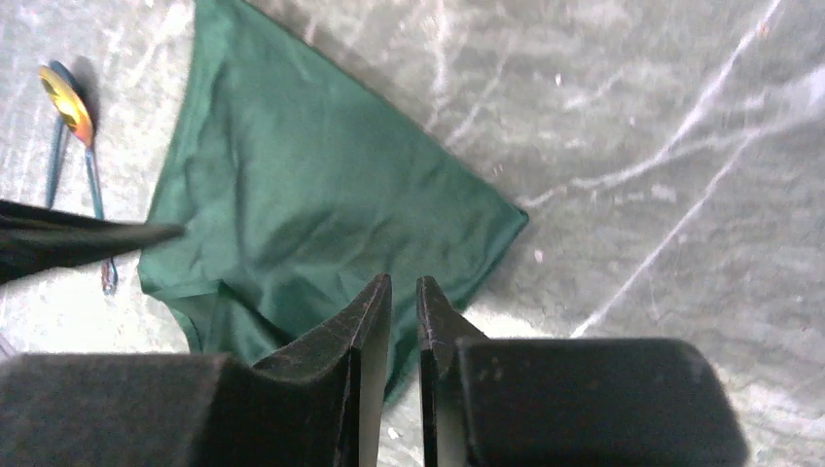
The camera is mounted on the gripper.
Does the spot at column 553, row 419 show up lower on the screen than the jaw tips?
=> yes
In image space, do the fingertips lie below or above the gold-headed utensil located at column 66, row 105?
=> below
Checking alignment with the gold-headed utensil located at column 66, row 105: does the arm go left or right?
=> left
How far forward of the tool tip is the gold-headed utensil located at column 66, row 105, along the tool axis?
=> 0.24 meters
